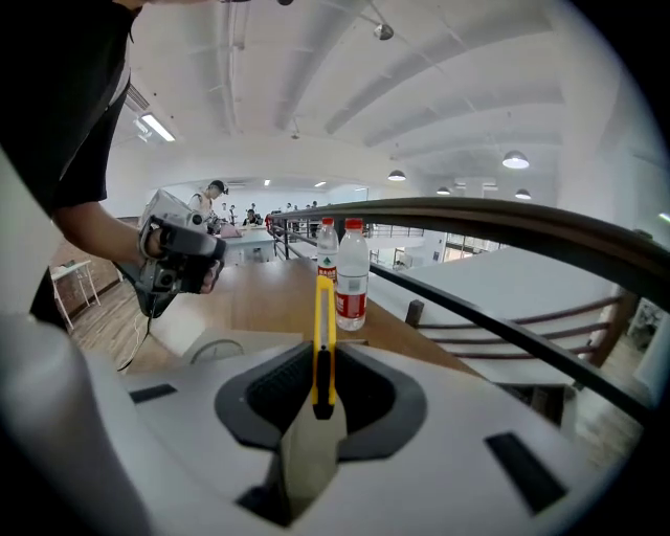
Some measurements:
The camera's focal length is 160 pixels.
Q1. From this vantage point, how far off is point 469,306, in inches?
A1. Looks like 10.8 inches.

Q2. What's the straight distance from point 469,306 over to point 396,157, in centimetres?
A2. About 633.4 centimetres, straight-line.

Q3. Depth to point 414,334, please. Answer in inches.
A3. Somewhere near 11.8 inches.

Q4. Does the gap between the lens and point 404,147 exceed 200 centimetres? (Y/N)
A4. Y

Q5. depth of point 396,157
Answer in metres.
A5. 4.713 metres from the camera.

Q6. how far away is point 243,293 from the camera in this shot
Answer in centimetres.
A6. I'd estimate 49.5 centimetres.

